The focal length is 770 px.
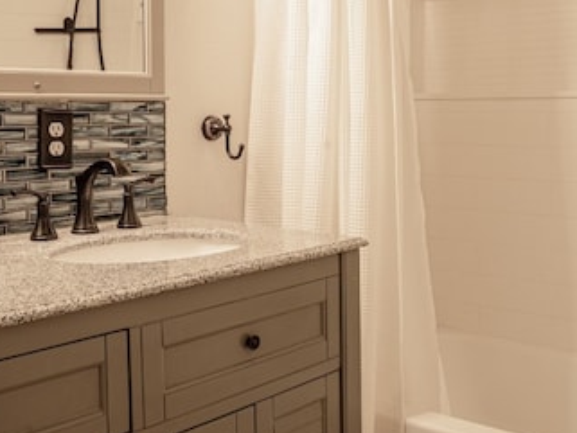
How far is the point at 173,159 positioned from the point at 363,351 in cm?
68

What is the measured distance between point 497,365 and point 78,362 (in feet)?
5.94

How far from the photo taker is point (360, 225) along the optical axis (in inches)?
73.1

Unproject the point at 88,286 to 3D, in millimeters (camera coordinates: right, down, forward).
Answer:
(-297, 103, 1176)

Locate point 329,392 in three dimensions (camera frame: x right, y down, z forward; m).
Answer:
(0.08, 0.34, 1.55)

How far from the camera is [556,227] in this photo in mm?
2515

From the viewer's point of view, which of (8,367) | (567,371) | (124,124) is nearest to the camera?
(8,367)

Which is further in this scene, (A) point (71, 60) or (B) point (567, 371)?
(B) point (567, 371)

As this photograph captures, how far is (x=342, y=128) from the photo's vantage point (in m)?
1.90

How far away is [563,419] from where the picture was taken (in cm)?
242

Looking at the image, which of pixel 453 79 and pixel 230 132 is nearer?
pixel 230 132

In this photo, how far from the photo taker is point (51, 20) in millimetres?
1687

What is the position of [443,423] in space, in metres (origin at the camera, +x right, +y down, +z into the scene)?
(0.38, 0.50, 1.91)

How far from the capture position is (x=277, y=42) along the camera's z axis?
2.04 metres

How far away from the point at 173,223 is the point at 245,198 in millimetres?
332

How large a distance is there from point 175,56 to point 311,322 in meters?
0.83

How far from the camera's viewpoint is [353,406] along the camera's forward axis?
1591 millimetres

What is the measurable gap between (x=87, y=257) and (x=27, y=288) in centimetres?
43

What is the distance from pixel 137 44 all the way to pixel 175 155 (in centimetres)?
30

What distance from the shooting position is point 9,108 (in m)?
1.62

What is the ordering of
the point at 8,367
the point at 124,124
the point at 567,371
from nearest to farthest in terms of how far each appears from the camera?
the point at 8,367, the point at 124,124, the point at 567,371

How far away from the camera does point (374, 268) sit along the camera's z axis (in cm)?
188

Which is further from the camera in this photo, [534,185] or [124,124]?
[534,185]
